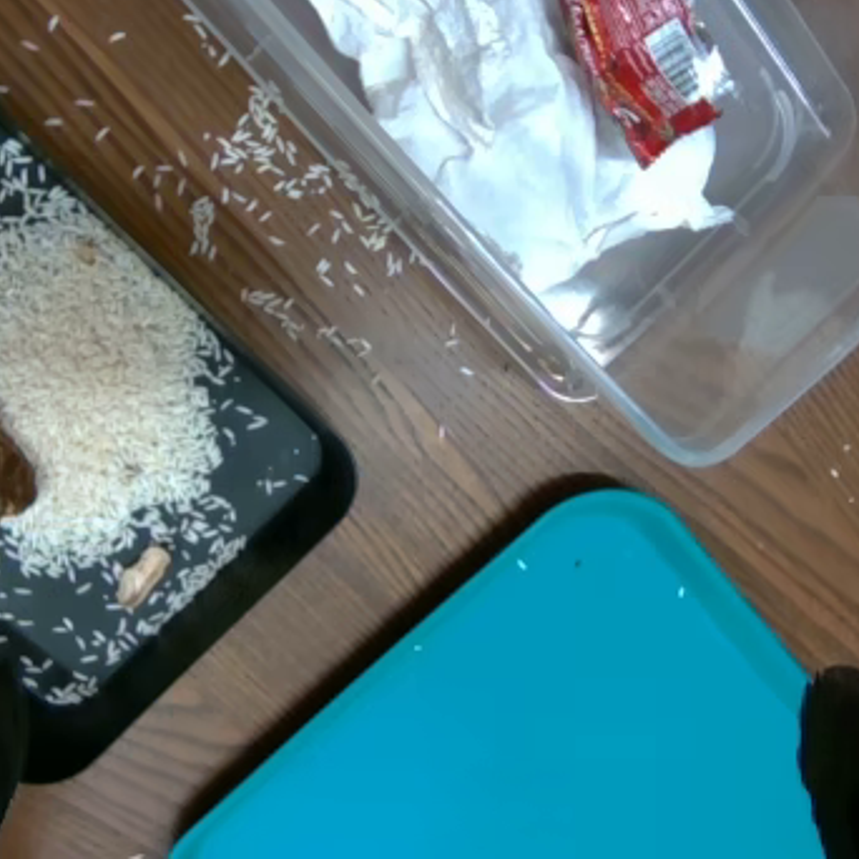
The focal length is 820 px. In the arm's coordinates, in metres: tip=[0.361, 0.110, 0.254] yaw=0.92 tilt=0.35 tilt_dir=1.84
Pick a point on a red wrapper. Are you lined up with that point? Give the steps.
Red wrapper: pixel (646, 54)
Spot straight below the gripper: (287, 386)
Error right in the image: about 0.138 m
Error up in the image: about 0.131 m
Image right, in the arm's axes = (cos(yaw), sin(yaw)) = (cos(0.92), sin(0.92)) = (0.606, 0.796)
Image up, in the arm's axes = (-sin(yaw), cos(yaw)) = (-0.796, 0.606)
Move = error right * image right + error up * image up = 0.138 * (0.606, 0.796) + 0.131 * (-0.796, 0.606) = (-0.021, 0.189) m
Goal = tip + move = (0.361, 0.110) + (-0.021, 0.189) = (0.340, 0.299) m
Distance to move = sqrt((-0.021)^2 + 0.189^2) = 0.190 m
Lined up (within 0.02 m)? 0.190 >= 0.02, so no
